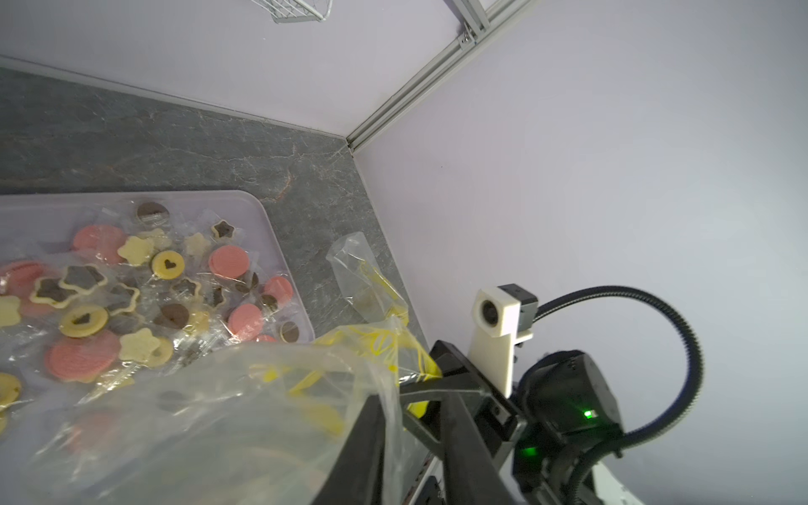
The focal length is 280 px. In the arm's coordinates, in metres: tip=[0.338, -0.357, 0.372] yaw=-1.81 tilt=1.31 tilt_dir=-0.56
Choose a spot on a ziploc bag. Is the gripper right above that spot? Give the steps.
Ziploc bag: pixel (352, 272)
Where the gripper would land: (130, 466)
Offset right in the picture ≈ 0.178 m
Offset up in the picture ≈ 0.277 m
Picture right, in the arm's axes = (cos(yaw), sin(yaw)) = (cos(-1.81), sin(-1.81)) = (-0.237, -0.972)
Picture up, in the arm's axes = (-sin(yaw), cos(yaw)) = (0.972, -0.237)
Move = offset right · picture right + offset up · picture up = 0.178 · (-0.237, -0.972) + 0.277 · (0.972, -0.237) = (0.227, -0.239) m
Target = tip + move = (0.338, -0.357) + (0.227, -0.239) = (0.565, -0.596) m
Length of the move = √(0.227² + (-0.239)²) = 0.330 m
Lined up (within 0.02 m)? 0.330 ≥ 0.02, so no
